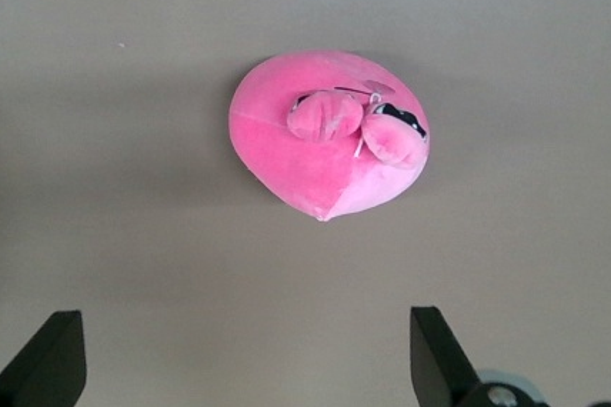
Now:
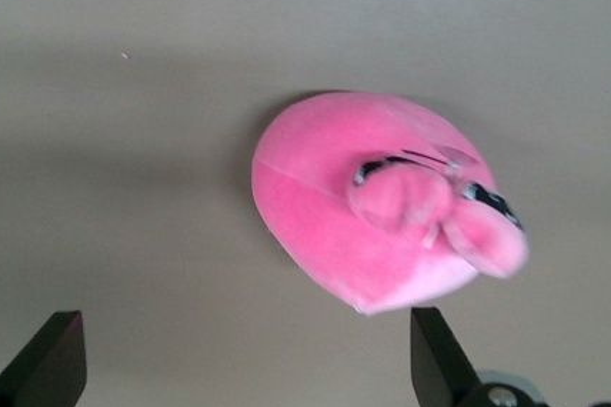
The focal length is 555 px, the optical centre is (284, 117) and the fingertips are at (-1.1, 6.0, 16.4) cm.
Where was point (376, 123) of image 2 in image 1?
[314, 69]
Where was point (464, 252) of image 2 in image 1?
[377, 152]
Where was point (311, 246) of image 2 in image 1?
[274, 169]
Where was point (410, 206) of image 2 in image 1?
[326, 119]
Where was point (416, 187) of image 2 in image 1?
[330, 105]
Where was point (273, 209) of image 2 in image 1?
[244, 146]
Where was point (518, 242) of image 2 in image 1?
[417, 141]
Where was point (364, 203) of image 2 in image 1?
[297, 123]
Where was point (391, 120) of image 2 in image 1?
[327, 66]
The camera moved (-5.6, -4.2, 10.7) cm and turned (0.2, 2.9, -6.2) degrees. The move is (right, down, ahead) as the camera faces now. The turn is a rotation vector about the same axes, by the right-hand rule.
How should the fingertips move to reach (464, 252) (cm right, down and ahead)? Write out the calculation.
Match in image 1: (377, 152)
Lens distortion: small
Without the rotation = (377, 152) rotated by (-0.2, -2.9, 6.2) degrees = (344, 162)
Parallax in x = 344 - 464 = -120 px
Pixels from centre = 344 - 284 = 60 px
Depth = (focal length * move right - pixels from centre * move ahead) / parallax = (555 * (-5.6) - 60 * 10.7) / (-120) = (-3108 - 642) / (-120) = -3750 / (-120) = 31.2 cm
Right of the camera = (x - centre x) * depth / focal length = (464 - 284) * 31.2 / 555 = 10.1 cm
Down from the camera = (y - centre y) * depth / focal length = (252 - 117) * 31.2 / 555 = 7.6 cm
From the fingertips = (right, down, depth) - fingertips = (10.1, 7.6, 31.2) - (-1.1, 6.0, 16.4) = (11.2, 1.6, 14.8) cm
Between the fingers? no
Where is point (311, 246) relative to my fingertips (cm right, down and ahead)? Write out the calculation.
Match in image 1: (274, 169)
Lens distortion: small
Without the rotation = (274, 169) rotated by (-0.2, -2.9, 6.2) degrees = (240, 168)
Parallax in y = 168 - 246 = -78 px
Pixels from centre = 168 - 117 = 51 px
Depth = (focal length * move down - pixels from centre * move ahead) / parallax = (555 * (-4.2) - 51 * 10.7) / (-78) = (-2331 - 545.7) / (-78) = -2876.7 / (-78) = 36.9 cm
Right of the camera = (x - centre x) * depth / focal length = (311 - 284) * 36.9 / 555 = 1.8 cm
Down from the camera = (y - centre y) * depth / focal length = (246 - 117) * 36.9 / 555 = 8.6 cm
From the fingertips = (right, down, depth) - fingertips = (1.8, 8.6, 36.9) - (-1.1, 6.0, 16.4) = (2.9, 2.6, 20.5) cm
Between the fingers? no
